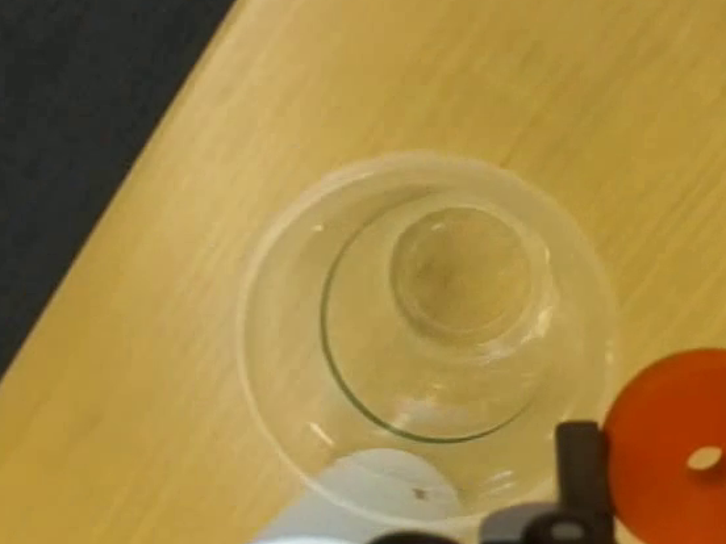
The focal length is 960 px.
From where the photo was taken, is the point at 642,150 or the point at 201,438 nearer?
the point at 642,150

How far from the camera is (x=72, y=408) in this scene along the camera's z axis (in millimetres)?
377

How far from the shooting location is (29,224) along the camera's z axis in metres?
1.485

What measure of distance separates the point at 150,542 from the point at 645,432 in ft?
0.884

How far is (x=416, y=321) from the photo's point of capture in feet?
1.140

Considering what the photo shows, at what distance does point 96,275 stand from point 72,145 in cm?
114.1

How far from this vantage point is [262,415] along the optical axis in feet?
1.196

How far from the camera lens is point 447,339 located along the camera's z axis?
0.347 m

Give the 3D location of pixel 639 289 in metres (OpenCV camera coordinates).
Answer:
(0.097, 0.006, 0.330)

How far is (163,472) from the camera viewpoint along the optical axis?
1.231 feet

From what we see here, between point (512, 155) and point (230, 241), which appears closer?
point (512, 155)

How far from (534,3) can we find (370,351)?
0.436 ft

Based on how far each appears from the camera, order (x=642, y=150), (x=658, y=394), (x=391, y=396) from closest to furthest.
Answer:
(x=658, y=394) < (x=642, y=150) < (x=391, y=396)

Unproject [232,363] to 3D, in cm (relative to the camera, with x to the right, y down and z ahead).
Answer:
(-4.6, 3.4, 36.3)

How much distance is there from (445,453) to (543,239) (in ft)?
0.286

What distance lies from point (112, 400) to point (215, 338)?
46mm

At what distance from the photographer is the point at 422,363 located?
1.147 feet

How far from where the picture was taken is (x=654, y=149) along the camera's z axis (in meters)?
0.321

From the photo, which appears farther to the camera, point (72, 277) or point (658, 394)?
point (72, 277)

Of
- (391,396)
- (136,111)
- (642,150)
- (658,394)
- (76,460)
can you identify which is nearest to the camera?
(658,394)

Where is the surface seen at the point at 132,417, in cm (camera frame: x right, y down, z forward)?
(-8.3, 5.4, 37.3)

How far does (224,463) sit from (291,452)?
2.6 cm

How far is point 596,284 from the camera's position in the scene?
332mm
